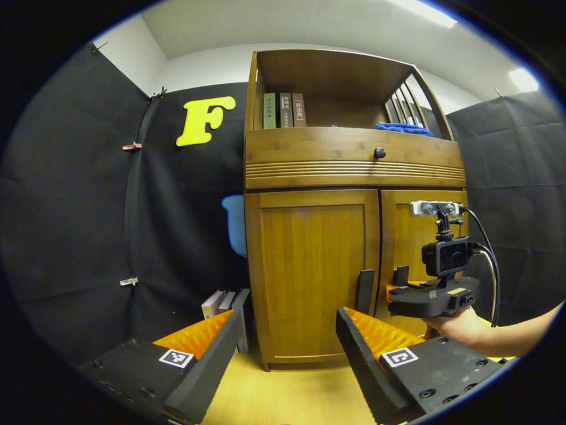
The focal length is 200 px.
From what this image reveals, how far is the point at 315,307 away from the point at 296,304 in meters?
0.045

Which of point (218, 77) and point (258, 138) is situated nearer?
point (258, 138)

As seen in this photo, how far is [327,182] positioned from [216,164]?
623 millimetres

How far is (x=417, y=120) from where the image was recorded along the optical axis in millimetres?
550

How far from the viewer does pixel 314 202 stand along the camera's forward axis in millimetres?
391

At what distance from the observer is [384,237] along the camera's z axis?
0.386 meters

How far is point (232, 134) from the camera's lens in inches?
33.21

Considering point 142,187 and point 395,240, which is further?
point 142,187

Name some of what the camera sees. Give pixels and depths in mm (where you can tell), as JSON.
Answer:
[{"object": "wooden floor", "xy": [289, 398]}, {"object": "blue cloth", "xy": [405, 128], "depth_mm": 459}]

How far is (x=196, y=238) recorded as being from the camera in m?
0.828

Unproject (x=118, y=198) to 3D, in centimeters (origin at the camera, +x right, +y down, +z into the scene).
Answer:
(-75.5, -7.7, 67.8)

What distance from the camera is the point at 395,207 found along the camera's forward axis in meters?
0.388

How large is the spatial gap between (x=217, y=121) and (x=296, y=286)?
89.1 cm

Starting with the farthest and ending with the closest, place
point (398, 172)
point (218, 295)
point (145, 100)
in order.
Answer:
point (145, 100), point (218, 295), point (398, 172)

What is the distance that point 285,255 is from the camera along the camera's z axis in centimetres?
39.8

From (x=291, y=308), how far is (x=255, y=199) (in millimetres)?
284

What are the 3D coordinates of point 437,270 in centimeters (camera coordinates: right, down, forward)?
(22.3, 9.4, 20.9)

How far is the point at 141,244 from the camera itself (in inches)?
30.46
